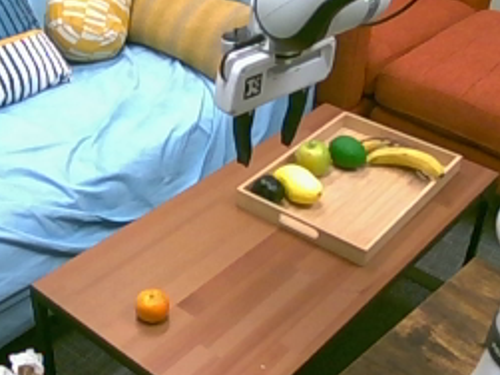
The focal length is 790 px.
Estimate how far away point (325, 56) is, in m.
1.103
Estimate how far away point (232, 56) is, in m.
0.994
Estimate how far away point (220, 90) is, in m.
1.020
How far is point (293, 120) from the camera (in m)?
1.136
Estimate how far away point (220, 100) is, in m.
1.025
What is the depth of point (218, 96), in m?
1.026
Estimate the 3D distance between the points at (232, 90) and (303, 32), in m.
0.167
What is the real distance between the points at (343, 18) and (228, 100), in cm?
19.5
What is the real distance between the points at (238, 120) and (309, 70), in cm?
12.4
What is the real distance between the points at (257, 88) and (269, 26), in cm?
16.5
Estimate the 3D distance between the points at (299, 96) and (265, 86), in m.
0.093
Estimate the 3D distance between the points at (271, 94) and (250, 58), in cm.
7.9
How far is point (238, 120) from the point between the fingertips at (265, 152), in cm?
9.2
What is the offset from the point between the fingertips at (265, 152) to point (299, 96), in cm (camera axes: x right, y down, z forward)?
4.5, -7.8, -2.6
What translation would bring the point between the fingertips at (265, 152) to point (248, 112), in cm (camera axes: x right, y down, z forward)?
-3.3, -4.9, -8.9
